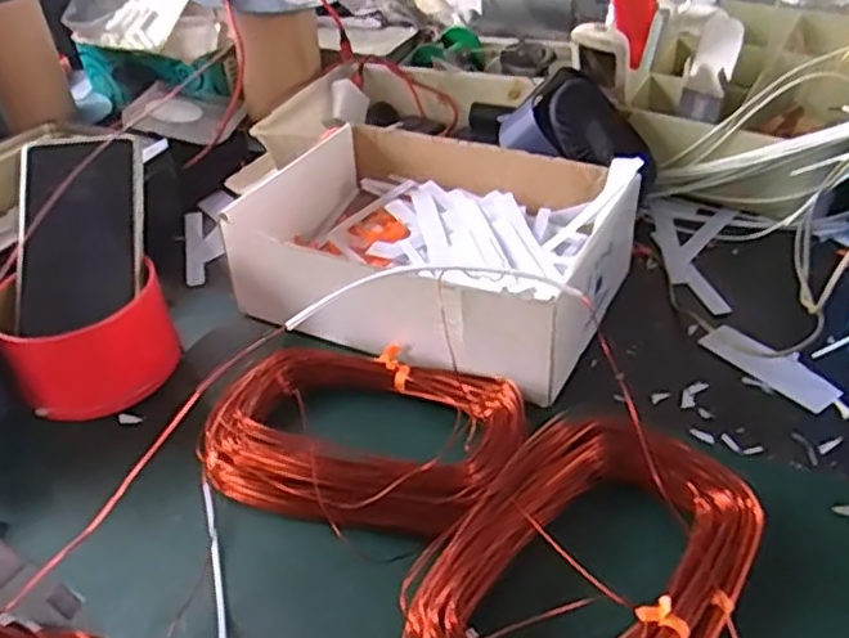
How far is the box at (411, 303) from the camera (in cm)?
56.9
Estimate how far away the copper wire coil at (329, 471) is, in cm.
45.6
